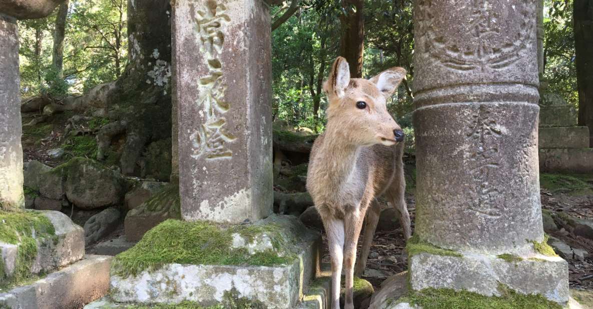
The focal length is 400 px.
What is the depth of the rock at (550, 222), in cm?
519.5
